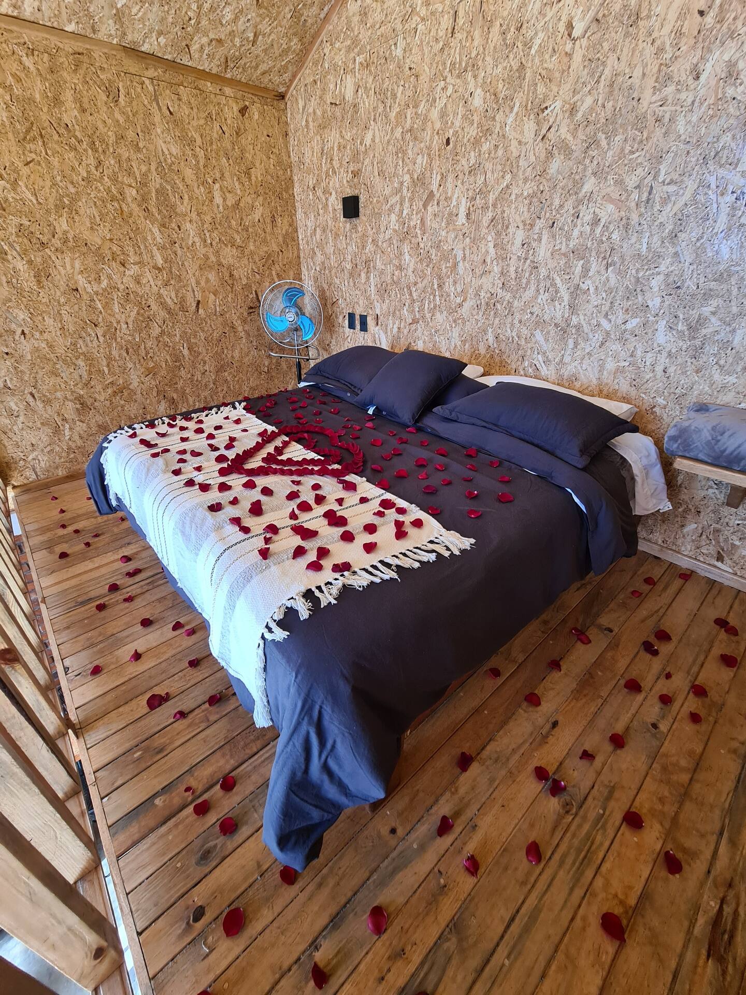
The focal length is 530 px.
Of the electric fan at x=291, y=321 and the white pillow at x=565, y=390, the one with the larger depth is the electric fan.
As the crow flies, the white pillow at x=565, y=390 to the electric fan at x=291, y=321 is one hundred eighty-five centimetres.
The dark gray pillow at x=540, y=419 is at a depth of one hundred ninety-eight centimetres.
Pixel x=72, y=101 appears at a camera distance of two hundred sixty-five centimetres.
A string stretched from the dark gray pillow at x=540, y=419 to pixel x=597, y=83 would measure one hundred twenty-seven centimetres.
